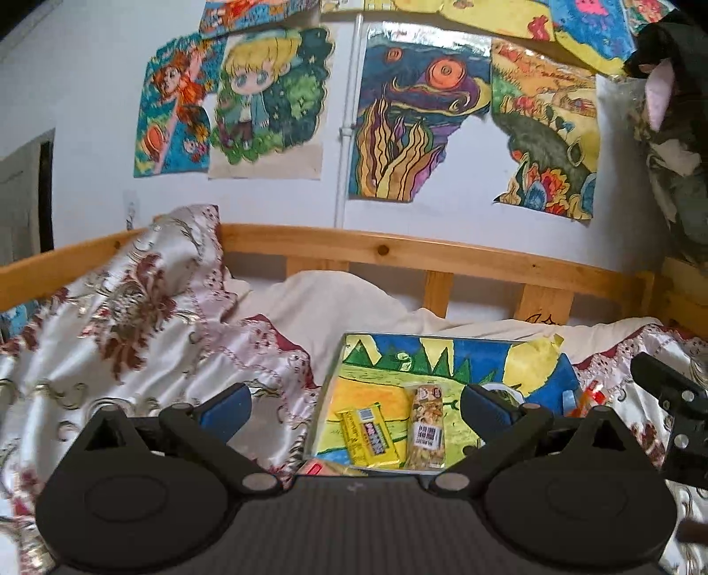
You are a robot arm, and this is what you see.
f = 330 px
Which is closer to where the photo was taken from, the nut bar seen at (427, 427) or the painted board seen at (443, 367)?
the nut bar
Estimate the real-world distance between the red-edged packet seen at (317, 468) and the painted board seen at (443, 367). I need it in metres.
0.270 metres
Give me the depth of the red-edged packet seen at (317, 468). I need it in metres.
0.280 metres
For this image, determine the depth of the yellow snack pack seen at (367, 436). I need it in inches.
14.1 inches
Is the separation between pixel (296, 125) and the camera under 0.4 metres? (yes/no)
no
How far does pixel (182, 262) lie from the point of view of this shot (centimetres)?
42.5 centimetres
